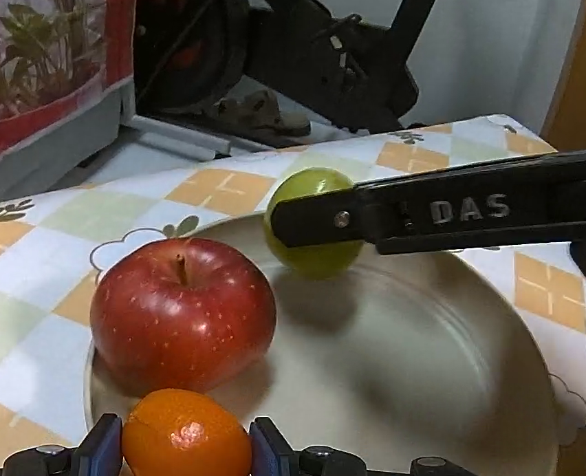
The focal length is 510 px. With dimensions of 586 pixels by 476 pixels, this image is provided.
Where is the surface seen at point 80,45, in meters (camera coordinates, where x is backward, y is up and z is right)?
(-0.936, 0.405, -0.408)

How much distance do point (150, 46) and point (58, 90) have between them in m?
0.332

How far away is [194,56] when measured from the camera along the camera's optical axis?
3.845 feet

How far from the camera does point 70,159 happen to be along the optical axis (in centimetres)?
106.5

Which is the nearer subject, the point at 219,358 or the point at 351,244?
the point at 219,358

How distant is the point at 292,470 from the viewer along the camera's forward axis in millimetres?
107

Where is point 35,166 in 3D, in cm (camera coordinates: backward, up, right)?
(-95.2, 15.8, -51.5)

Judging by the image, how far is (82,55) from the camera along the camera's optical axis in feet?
3.118

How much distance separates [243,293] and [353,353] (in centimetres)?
7.4

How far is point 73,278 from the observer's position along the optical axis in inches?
9.74

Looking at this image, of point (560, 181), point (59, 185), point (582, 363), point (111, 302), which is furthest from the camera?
point (59, 185)

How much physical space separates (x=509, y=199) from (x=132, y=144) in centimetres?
125.0

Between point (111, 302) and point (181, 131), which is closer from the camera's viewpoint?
point (111, 302)

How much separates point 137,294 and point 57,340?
0.262ft

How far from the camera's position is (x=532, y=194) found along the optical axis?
0.116 metres

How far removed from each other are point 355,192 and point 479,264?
163 millimetres

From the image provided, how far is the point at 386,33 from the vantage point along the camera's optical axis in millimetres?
1004

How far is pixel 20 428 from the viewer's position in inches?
6.94

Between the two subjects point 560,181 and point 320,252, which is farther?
point 320,252

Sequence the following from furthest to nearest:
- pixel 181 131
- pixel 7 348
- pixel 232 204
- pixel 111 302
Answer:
pixel 181 131 > pixel 232 204 > pixel 7 348 > pixel 111 302

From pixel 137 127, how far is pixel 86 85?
0.248m

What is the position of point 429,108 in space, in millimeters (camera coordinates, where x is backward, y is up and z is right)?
(-1351, 356, 382)

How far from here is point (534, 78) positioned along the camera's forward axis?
46.90 inches
